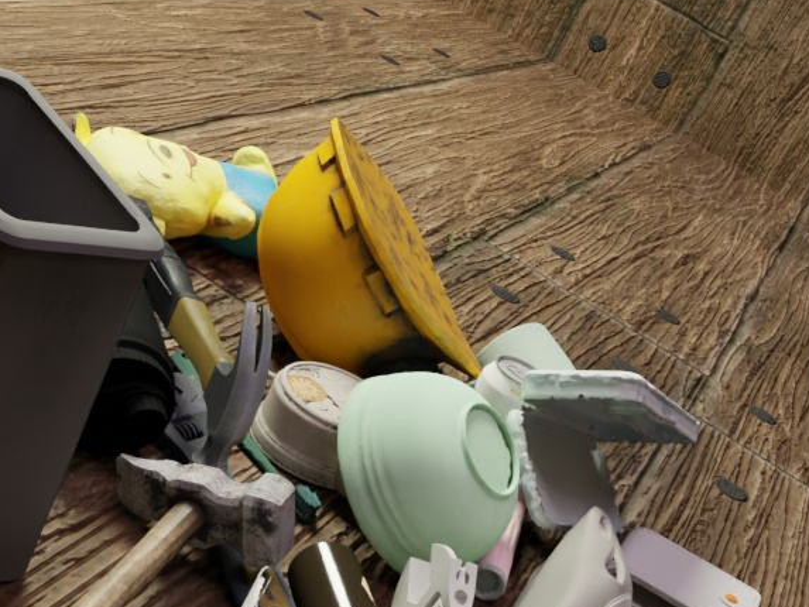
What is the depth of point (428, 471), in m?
0.846
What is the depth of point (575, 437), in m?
0.934
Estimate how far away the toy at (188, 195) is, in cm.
116.3
